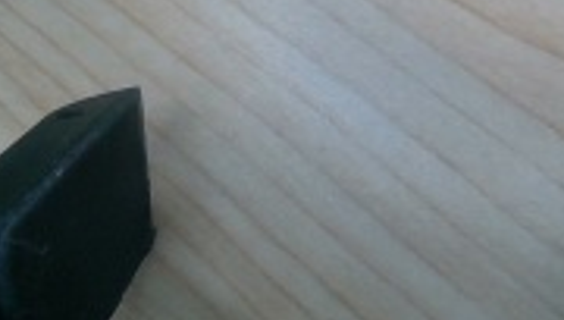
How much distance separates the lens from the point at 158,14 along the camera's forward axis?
120mm

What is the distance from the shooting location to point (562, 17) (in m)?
0.113

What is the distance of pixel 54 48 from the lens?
12.0 cm

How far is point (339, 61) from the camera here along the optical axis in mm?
113

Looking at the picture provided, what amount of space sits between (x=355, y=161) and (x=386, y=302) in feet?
0.072

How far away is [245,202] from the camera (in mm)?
105

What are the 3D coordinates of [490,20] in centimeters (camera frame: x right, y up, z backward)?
(3.6, 2.4, -11.4)

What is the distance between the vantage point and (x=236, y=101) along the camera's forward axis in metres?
0.112

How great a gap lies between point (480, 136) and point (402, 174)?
0.046ft

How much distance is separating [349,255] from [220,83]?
0.036 meters

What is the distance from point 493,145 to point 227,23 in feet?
0.163

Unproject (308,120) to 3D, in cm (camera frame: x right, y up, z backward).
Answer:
(0.5, 0.6, -11.0)

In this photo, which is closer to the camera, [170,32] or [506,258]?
[506,258]

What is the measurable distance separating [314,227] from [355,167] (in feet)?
0.037

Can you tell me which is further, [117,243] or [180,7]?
[180,7]

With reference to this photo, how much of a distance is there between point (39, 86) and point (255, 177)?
0.040 metres

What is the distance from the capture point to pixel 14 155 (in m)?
0.075

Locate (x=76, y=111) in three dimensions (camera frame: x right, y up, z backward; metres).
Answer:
(-0.024, 0.006, -0.085)

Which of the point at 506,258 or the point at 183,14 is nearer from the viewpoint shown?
the point at 506,258

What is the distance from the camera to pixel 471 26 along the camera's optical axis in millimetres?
114

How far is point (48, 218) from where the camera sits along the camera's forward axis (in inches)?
2.73
